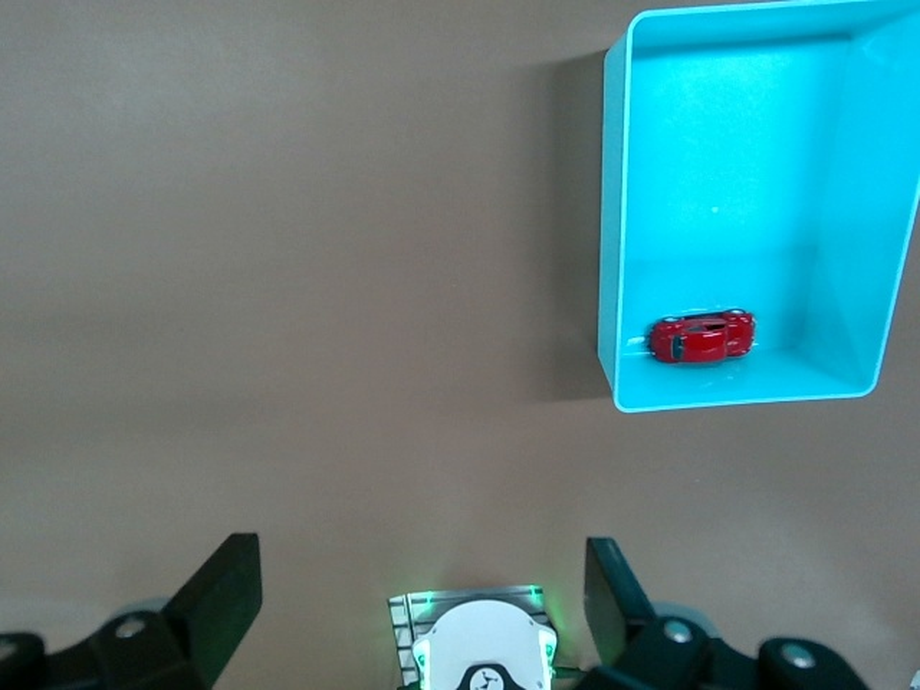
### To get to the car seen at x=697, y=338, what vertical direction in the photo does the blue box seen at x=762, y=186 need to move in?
down

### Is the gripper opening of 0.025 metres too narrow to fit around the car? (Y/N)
Y.

